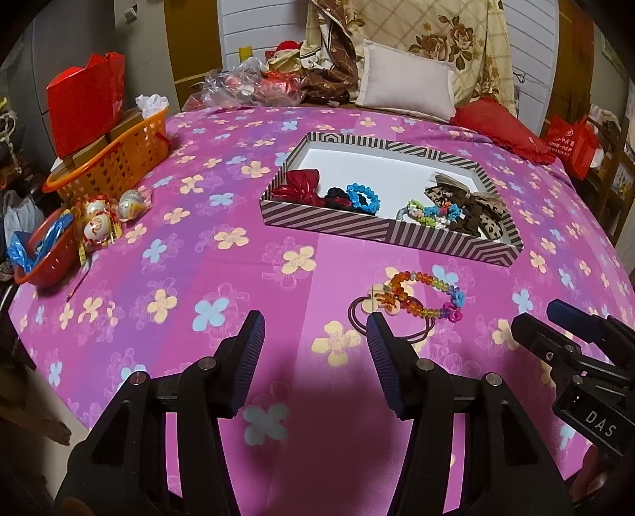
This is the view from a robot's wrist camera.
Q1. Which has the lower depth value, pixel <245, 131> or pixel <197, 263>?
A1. Pixel <197, 263>.

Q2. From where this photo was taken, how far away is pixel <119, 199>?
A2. 35.3 centimeters.

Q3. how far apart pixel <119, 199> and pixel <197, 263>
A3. 28.7 centimeters.

